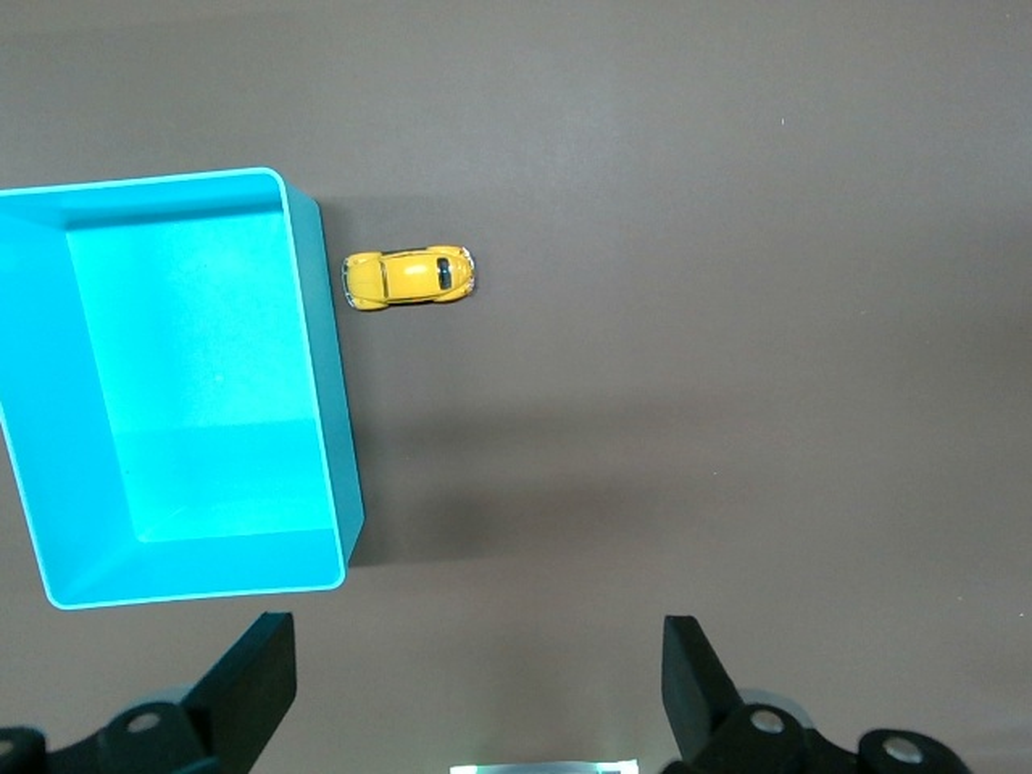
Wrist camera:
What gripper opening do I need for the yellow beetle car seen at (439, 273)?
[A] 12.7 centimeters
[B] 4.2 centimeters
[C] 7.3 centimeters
[B] 4.2 centimeters
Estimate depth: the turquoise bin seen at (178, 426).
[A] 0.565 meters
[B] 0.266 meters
[A] 0.565 meters
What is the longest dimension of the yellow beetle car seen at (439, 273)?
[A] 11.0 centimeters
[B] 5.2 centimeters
[A] 11.0 centimeters
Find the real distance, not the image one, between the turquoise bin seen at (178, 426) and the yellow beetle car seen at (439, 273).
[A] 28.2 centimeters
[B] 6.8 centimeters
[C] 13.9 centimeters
[A] 28.2 centimeters
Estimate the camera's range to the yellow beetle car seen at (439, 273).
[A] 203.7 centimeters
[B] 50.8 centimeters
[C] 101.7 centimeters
[B] 50.8 centimeters
